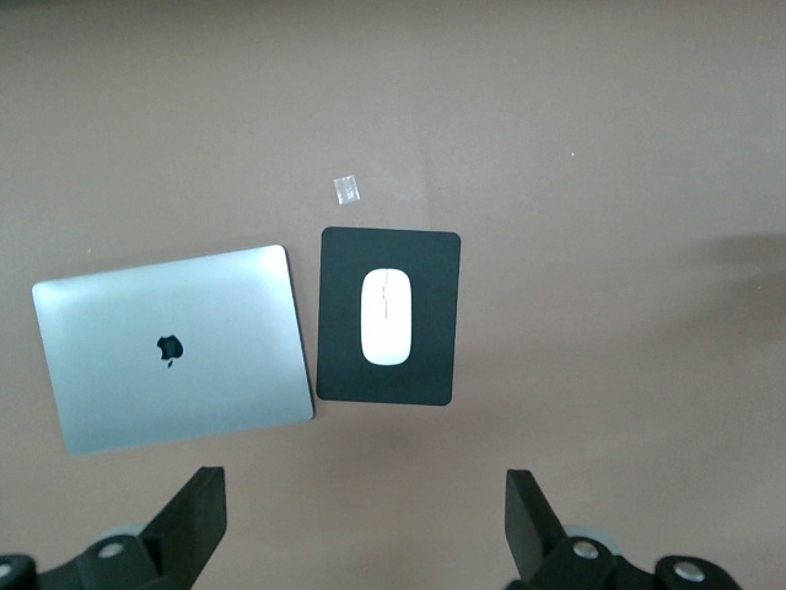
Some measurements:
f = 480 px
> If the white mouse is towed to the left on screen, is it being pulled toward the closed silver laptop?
yes
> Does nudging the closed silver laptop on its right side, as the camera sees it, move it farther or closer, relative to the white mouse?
farther
